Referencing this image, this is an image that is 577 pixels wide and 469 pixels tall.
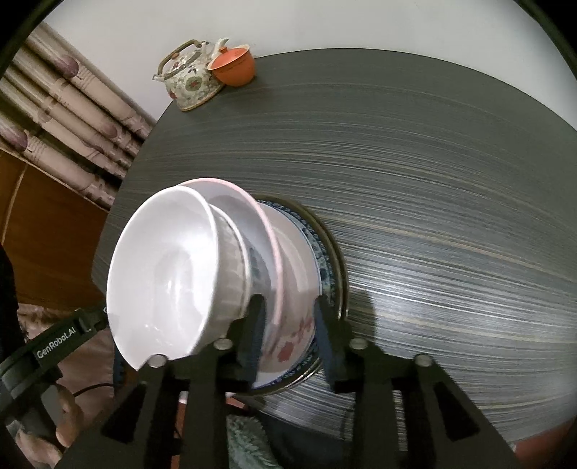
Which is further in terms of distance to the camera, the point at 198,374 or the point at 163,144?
the point at 163,144

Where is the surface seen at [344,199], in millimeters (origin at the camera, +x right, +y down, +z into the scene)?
(56, -42, 210)

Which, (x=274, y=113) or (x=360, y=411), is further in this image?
(x=274, y=113)

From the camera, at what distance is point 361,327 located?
0.170 meters

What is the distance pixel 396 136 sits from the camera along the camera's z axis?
213mm

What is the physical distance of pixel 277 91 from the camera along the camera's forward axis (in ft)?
0.989

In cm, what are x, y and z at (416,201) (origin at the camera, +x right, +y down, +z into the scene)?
(12.5, -4.0, 18.6)

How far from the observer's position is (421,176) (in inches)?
7.51

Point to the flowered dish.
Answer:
(292,332)

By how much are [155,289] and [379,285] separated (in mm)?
182

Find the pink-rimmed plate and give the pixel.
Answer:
[267, 231]

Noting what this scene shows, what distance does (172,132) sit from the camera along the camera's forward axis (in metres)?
0.367

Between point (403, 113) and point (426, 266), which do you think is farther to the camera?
point (403, 113)

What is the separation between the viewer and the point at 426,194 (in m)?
0.184

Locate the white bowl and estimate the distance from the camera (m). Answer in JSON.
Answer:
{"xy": [162, 274], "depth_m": 0.151}

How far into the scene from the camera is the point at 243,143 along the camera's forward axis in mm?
280

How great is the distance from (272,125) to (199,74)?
8.69 inches

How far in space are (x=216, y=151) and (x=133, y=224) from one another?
20.0 cm

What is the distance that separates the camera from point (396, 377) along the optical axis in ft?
0.203

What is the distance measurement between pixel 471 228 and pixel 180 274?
0.858 feet
